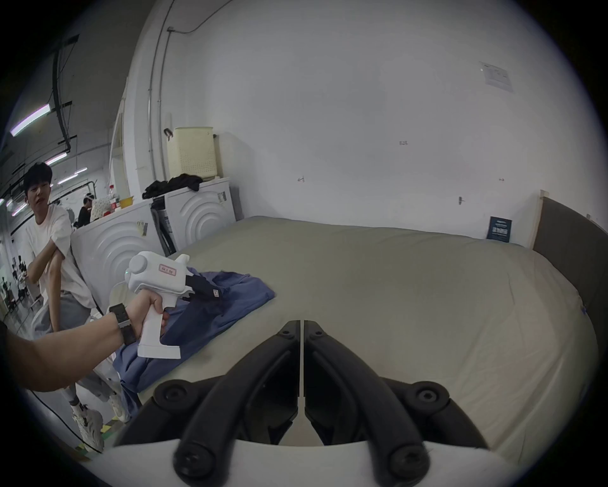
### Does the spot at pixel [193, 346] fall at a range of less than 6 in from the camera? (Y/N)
N

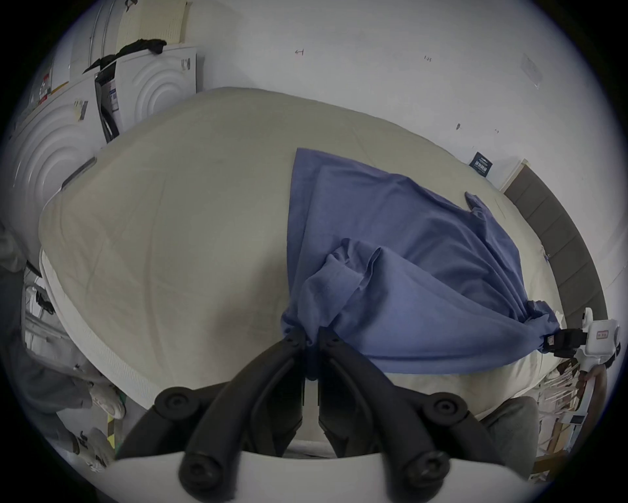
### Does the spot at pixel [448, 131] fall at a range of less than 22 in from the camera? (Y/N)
N

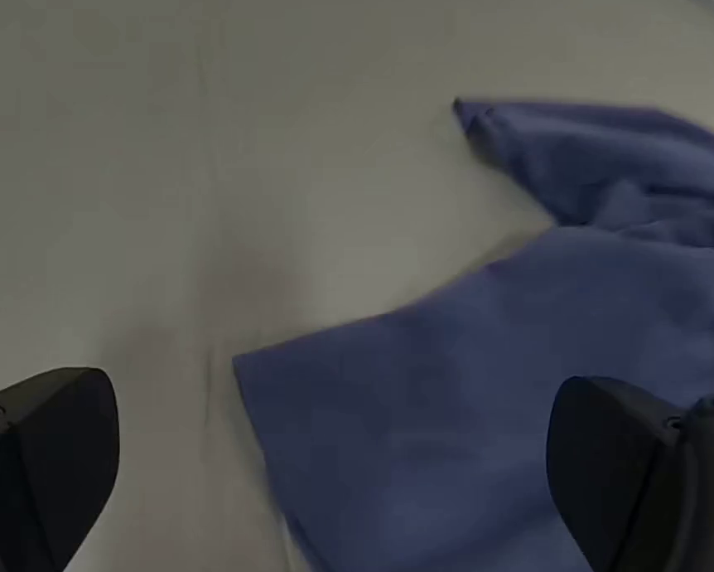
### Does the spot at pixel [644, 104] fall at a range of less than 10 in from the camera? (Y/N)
N

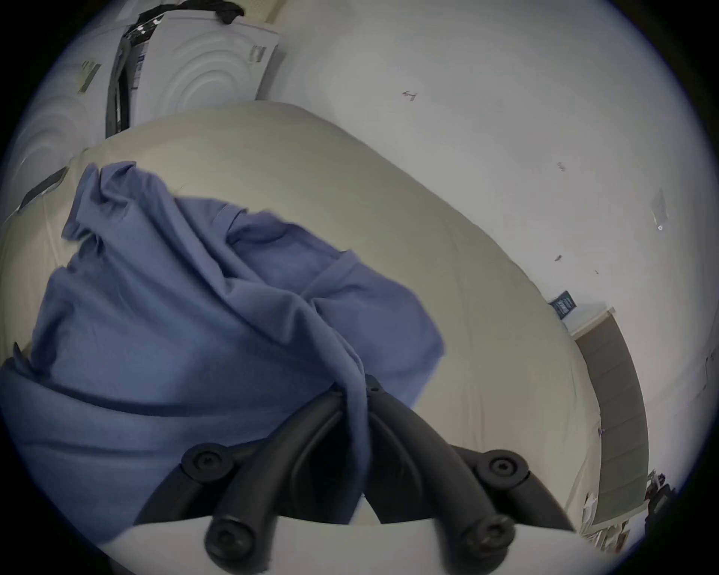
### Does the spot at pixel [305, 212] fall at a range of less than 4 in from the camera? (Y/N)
N

